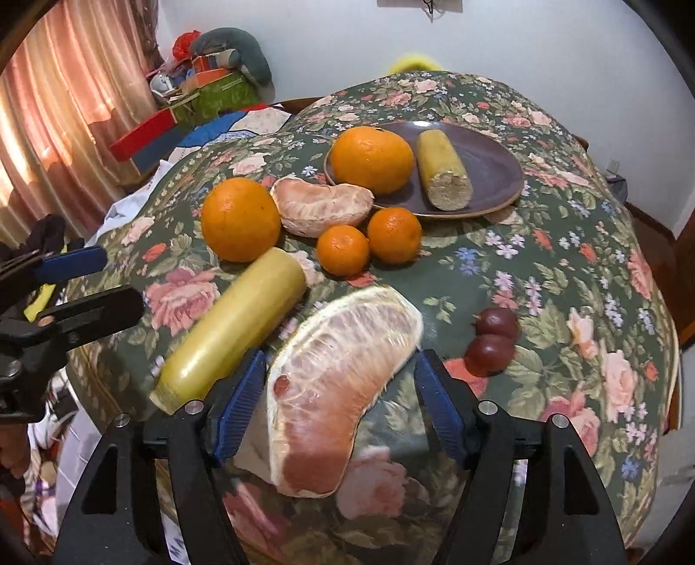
Estimate the camera's range to the brown plate. If it isn't there, say 'unknown'.

21.4 centimeters

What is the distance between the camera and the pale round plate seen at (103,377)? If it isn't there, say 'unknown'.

unknown

Would the spot at pixel (522,229) be farther from the viewpoint than the spot at pixel (375,384)? (Y/N)

Y

need distance the spot at pixel (375,388) to the peeled pomelo wedge seen at (335,382)
If it isn't there, say 'unknown'.

2.0 centimeters

Distance from camera: which is greater, the spot at pixel (277,85) or the spot at pixel (196,493)?

The spot at pixel (277,85)

